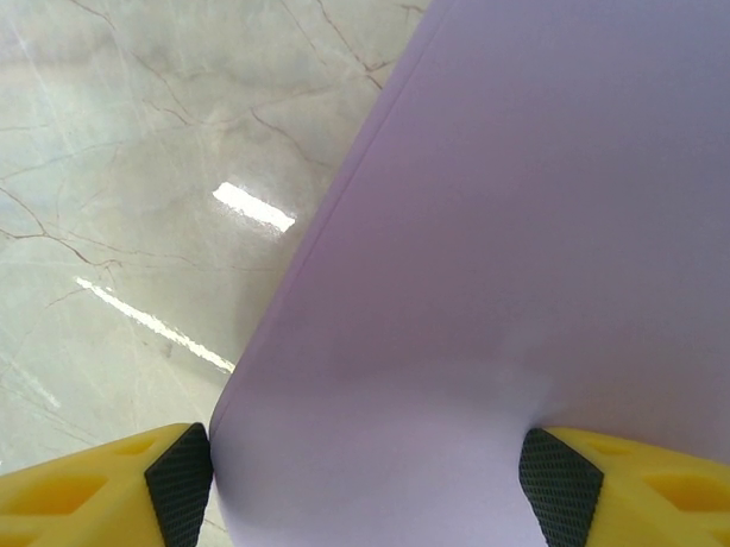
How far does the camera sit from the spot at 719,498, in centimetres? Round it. Somewhere near 6 cm.
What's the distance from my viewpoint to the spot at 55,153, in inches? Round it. Maybe 4 in.
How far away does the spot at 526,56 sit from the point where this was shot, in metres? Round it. Maybe 0.07 m.
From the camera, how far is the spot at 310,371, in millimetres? Around 92 mm.
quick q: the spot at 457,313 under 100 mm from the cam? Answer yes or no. yes
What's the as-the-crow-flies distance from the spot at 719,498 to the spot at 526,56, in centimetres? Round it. Somewhere around 7 cm.
